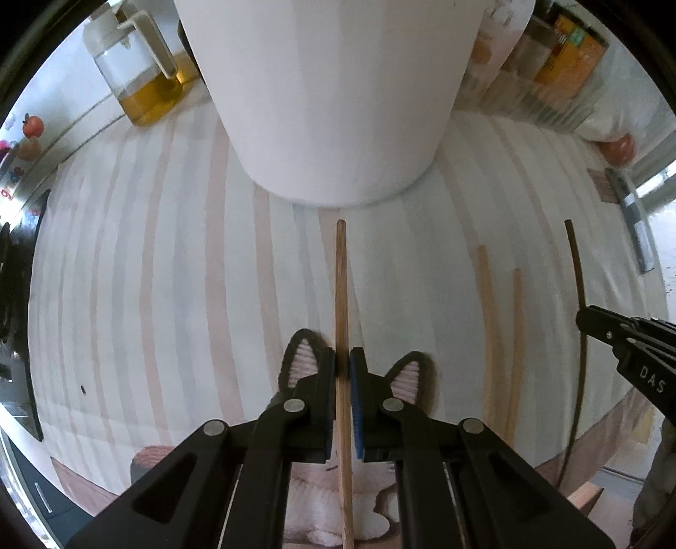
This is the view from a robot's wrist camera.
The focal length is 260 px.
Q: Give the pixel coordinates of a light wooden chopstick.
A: (x=341, y=295)
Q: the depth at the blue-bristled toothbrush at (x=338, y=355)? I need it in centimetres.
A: No blue-bristled toothbrush in view, so I can't say.
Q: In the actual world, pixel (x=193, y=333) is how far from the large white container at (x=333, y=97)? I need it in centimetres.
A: 16.1 cm
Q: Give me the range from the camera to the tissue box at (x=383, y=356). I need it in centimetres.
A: I don't see a tissue box.
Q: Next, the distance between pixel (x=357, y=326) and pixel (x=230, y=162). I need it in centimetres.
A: 16.2 cm
